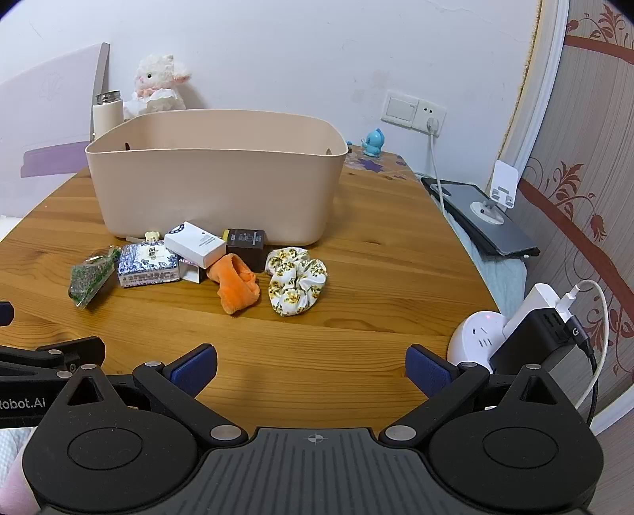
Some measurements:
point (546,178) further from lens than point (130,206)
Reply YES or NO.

YES

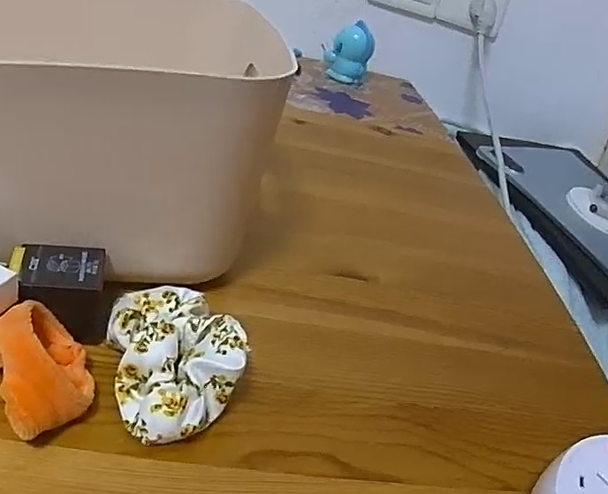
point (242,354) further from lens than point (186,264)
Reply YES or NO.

NO

